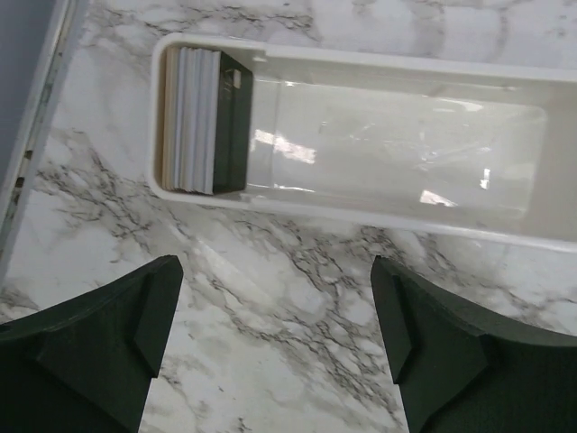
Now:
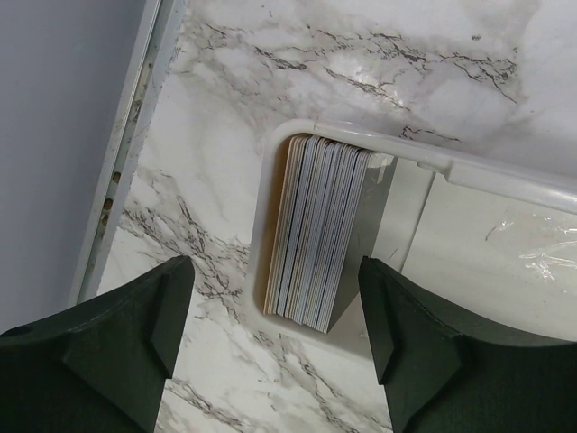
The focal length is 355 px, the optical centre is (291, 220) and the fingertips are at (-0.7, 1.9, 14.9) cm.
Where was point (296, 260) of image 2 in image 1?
[182, 140]
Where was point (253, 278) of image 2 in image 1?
[152, 159]
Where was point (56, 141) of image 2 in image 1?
out of view
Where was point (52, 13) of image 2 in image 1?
out of view
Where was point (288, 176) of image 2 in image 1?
[168, 80]
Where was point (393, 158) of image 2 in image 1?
[245, 68]
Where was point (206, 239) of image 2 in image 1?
[116, 182]
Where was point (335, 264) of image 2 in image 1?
[210, 140]
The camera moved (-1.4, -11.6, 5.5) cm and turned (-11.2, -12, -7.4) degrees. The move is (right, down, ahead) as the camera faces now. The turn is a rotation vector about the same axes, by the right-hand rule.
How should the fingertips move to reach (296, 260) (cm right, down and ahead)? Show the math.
In image 1: (182, 140)
Lens distortion: small
Without the rotation = (182, 140) rotated by (11.2, 12, 7.4) degrees = (271, 58)
Shift in y = 58 - 260 = -202 px
Pixels from centre = 58 - 220 = -162 px
Depth = (focal length * move down - pixels from centre * move ahead) / shift = (355 * (-11.6) - (-162) * 5.5) / (-202) = (-4118 - (-891)) / (-202) = -3227 / (-202) = 16.0 cm
Right of the camera = (x - centre x) * depth / focal length = (296 - 291) * 16.0 / 355 = 0.2 cm
Down from the camera = (y - centre y) * depth / focal length = (260 - 220) * 16.0 / 355 = 1.8 cm
Offset = (right, down, depth) - fingertips = (0.2, 1.8, 16.0) - (-0.7, 1.9, 14.9) = (0.9, -0.1, 1.1) cm
Between the fingers? maybe
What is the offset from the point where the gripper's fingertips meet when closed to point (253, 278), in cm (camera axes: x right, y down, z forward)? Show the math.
In image 1: (152, 159)
Lens distortion: small
Without the rotation = (152, 159) rotated by (11.2, 12, 7.4) degrees = (240, 77)
Shift in y = 77 - 278 = -201 px
Pixels from centre = 77 - 220 = -143 px
Depth = (focal length * move down - pixels from centre * move ahead) / shift = (355 * (-11.6) - (-143) * 5.5) / (-201) = (-4118 - (-786.5)) / (-201) = -3331.5 / (-201) = 16.6 cm
Right of the camera = (x - centre x) * depth / focal length = (253 - 291) * 16.6 / 355 = -1.8 cm
Down from the camera = (y - centre y) * depth / focal length = (278 - 220) * 16.6 / 355 = 2.7 cm
Offset = (right, down, depth) - fingertips = (-1.8, 2.7, 16.6) - (-0.7, 1.9, 14.9) = (-1.1, 0.8, 1.7) cm
Between the fingers? no
